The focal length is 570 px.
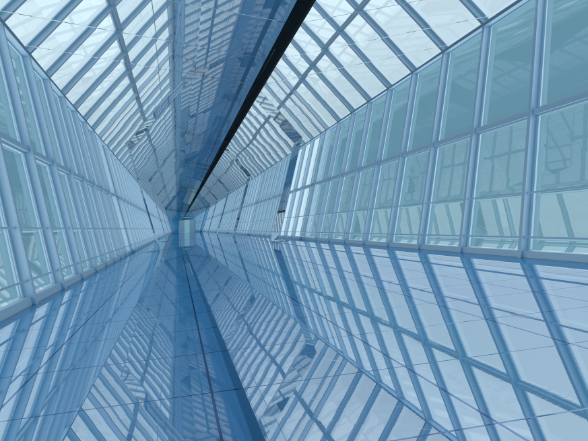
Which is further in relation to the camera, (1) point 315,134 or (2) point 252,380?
(1) point 315,134

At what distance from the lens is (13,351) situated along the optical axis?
4.81 m

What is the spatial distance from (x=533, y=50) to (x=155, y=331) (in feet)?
25.3

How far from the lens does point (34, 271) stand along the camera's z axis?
63.1 feet

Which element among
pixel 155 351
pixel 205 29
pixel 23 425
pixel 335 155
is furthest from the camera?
pixel 335 155

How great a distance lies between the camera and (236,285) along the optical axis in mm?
8418

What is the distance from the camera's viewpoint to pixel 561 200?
39.8 metres

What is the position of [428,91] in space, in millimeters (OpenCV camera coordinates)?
(8874, -8197, 36983)

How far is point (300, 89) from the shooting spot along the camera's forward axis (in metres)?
13.5

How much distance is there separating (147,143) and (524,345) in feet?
69.2

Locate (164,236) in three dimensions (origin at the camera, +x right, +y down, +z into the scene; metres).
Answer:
(-9.18, 0.96, 43.08)

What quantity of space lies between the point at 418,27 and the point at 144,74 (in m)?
5.94

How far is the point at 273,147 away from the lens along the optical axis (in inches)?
1066

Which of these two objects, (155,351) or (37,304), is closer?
(155,351)

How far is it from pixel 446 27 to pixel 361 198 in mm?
23555

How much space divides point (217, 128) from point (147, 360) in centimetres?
1406

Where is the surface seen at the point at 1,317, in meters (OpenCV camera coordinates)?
(-3.03, 0.93, 6.63)

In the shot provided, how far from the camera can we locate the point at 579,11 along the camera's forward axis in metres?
43.7

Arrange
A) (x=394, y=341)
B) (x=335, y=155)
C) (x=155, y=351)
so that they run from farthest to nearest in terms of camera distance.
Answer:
(x=335, y=155)
(x=155, y=351)
(x=394, y=341)

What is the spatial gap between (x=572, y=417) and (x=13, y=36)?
10.9 metres

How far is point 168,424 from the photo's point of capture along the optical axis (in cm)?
280

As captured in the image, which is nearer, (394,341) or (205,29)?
(394,341)

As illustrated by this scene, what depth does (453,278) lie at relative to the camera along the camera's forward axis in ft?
23.7
